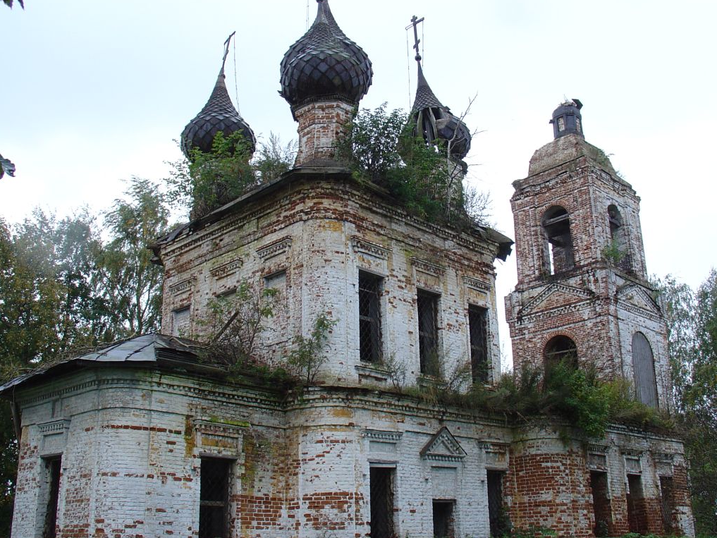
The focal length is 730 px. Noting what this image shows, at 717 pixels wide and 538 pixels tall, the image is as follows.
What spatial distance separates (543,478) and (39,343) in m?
13.8

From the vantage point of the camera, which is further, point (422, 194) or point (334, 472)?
point (422, 194)

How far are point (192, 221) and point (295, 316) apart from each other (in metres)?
3.33

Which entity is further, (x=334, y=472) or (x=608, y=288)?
(x=608, y=288)

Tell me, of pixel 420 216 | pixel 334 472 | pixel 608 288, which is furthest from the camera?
pixel 608 288

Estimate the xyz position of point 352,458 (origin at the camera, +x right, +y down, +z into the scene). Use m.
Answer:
(-0.07, 2.53, 9.69)

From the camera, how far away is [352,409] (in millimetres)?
9947

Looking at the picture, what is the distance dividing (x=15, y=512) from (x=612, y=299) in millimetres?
15755

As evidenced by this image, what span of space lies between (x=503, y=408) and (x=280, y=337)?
3872mm

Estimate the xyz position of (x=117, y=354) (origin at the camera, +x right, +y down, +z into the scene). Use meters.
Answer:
(-2.99, 1.06, 9.04)

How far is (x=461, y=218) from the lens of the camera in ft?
42.8

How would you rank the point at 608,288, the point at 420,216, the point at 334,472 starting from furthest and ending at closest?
the point at 608,288, the point at 420,216, the point at 334,472

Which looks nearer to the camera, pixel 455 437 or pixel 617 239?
pixel 455 437

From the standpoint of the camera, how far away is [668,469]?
1496 centimetres

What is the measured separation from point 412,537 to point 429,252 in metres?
4.60

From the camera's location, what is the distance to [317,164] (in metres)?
11.5

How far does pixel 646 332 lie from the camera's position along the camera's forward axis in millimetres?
21112

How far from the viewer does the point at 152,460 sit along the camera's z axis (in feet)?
28.8

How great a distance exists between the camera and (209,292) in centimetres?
1244

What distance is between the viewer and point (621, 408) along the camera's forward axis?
13.9 meters

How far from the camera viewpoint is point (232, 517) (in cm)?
940

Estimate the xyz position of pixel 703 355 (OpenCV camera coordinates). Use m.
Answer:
(12.29, 3.09, 25.85)

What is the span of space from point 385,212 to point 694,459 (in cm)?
1160
